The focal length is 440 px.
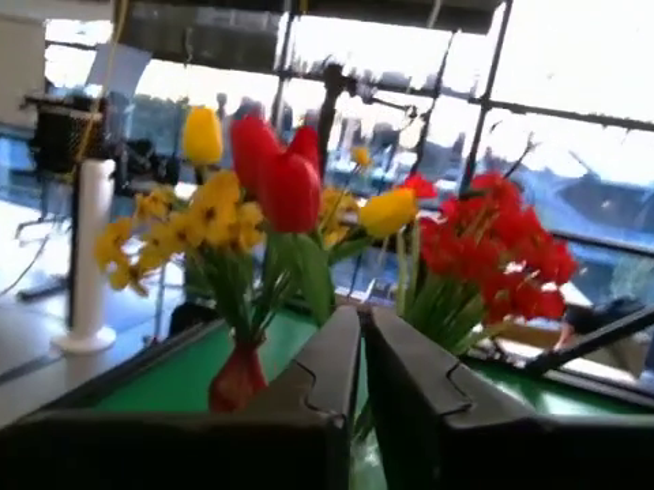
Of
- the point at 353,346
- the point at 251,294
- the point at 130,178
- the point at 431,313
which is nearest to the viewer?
the point at 353,346

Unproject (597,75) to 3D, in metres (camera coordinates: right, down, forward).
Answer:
(1.583, -0.994, 2.598)

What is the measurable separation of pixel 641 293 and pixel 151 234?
3279 mm

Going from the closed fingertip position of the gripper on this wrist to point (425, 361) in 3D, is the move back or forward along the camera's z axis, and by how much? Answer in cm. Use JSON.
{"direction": "back", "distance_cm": 3.5}

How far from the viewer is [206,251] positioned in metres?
0.357

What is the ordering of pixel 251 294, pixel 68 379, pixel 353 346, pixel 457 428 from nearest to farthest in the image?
1. pixel 457 428
2. pixel 353 346
3. pixel 251 294
4. pixel 68 379

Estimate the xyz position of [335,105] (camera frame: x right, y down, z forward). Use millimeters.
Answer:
(23, -374, 1188)

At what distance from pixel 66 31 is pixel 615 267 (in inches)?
163.76

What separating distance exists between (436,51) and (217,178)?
312.0cm

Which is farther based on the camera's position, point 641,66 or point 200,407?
point 641,66

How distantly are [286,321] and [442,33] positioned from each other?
2882 millimetres

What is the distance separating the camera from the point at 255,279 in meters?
0.406

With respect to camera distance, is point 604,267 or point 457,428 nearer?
point 457,428

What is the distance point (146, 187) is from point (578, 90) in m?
2.589

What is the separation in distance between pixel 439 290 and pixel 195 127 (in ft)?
0.771

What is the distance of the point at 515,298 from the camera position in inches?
11.62

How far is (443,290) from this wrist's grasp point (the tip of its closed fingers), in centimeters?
20.9

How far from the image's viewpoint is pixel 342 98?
1196 mm

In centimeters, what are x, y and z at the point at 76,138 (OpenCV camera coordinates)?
(-125.8, -53.8, 219.2)

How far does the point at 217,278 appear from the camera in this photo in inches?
15.02

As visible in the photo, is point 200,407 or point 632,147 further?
point 632,147

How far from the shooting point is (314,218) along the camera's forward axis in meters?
0.219

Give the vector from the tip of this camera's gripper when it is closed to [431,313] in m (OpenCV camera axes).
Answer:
(0.065, 0.028, 0.202)

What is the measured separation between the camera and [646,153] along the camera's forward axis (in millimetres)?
2664

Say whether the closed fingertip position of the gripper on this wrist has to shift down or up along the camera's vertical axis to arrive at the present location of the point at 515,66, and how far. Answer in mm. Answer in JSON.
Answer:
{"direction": "up", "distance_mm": 1122}

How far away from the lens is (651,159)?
2.661m

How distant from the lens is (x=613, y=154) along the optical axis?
2.715 meters
